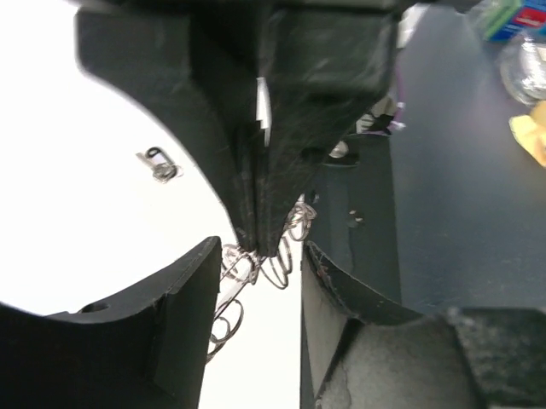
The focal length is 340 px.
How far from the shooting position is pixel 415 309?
1.407 feet

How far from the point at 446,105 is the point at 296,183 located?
53.9 cm

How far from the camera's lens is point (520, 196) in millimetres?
513

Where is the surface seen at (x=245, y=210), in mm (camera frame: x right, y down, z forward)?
(-10, 1, 127)

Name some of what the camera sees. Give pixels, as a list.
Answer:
- keyring (271, 263)

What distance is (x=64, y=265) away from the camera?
1.217ft

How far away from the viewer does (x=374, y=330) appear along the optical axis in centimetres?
4.3

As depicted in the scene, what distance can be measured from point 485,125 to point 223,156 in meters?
0.58

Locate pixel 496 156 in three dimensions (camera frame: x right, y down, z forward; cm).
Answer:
(35.9, -8.3, 52.8)

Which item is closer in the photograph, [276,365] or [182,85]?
[182,85]

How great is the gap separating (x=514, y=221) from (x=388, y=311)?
54.3cm

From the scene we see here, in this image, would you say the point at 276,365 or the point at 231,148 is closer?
the point at 231,148

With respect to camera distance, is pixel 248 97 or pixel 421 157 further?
pixel 421 157

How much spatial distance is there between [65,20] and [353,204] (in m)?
0.47

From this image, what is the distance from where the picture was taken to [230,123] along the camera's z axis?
0.10 m

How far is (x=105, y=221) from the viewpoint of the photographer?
0.39 metres

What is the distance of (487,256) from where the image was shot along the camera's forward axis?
18.57 inches

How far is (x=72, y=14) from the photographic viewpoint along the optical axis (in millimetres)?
468
